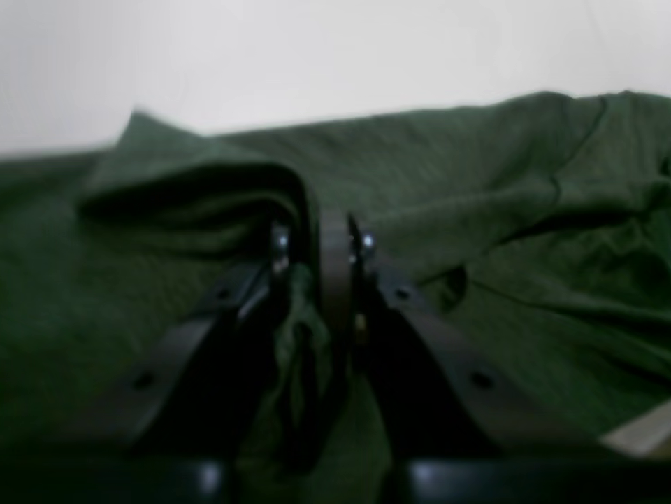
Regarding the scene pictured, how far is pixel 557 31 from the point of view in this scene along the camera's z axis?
0.24 m

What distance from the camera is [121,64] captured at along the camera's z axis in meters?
0.15

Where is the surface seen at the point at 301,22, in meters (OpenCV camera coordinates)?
(-0.016, -0.108, 0.179)

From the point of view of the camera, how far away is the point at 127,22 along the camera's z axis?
151 millimetres

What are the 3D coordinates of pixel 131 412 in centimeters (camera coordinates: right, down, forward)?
(-3.0, 2.4, 5.4)

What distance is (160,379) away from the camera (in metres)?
0.06

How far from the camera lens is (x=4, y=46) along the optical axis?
135 millimetres

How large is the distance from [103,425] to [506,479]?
0.171 ft

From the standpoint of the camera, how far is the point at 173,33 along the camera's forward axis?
0.16m

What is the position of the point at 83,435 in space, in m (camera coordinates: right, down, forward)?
(-0.035, 0.025, 0.050)

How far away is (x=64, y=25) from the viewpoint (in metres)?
0.14

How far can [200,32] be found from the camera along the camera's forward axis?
162 millimetres

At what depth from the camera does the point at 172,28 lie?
15.8 cm
